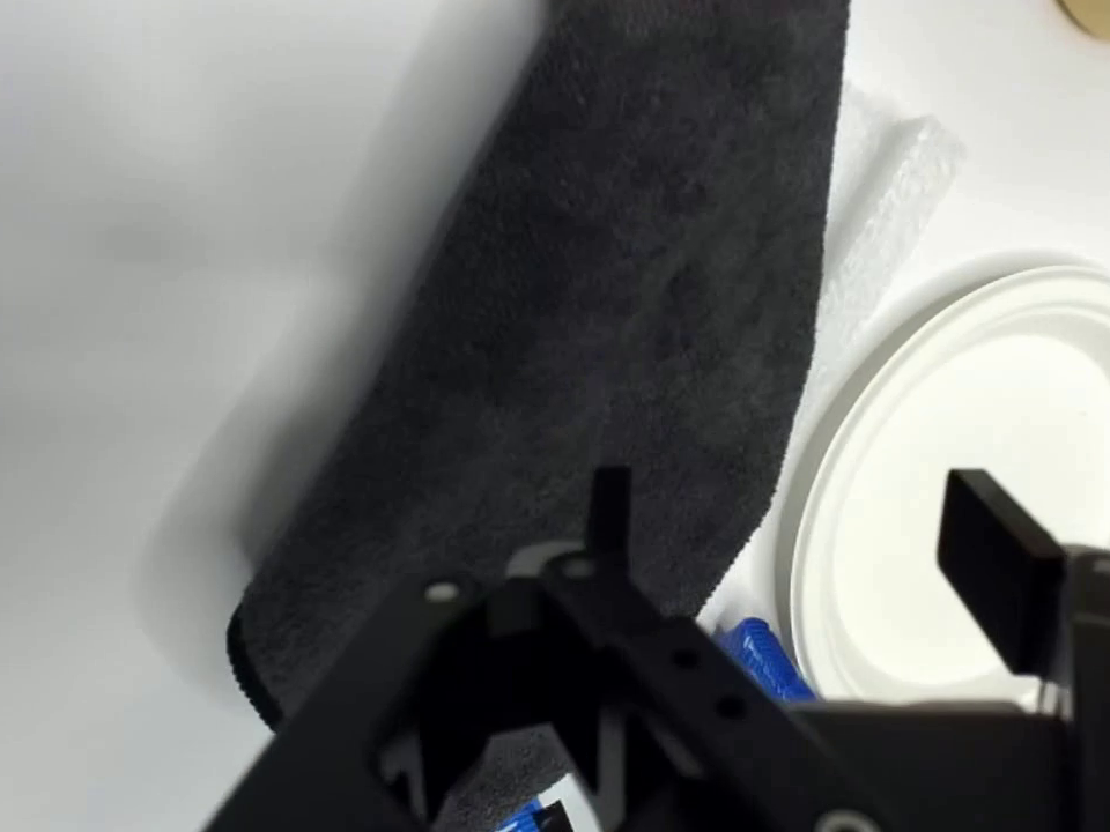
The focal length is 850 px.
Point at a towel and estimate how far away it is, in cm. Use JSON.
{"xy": [646, 290], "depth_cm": 26.3}
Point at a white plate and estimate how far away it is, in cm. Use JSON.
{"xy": [1016, 416], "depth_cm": 36.6}
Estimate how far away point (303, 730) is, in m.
0.090
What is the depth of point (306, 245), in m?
0.240
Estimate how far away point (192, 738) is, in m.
0.267
